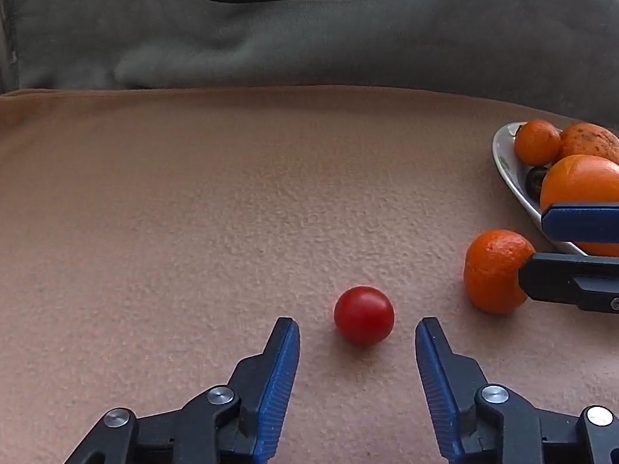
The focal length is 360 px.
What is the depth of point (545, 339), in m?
0.163
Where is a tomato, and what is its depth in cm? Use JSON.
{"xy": [363, 324], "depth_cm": 13.7}
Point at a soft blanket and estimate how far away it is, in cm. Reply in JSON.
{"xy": [132, 227], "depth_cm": 16.2}
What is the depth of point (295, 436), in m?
0.115
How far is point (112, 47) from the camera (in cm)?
21.0
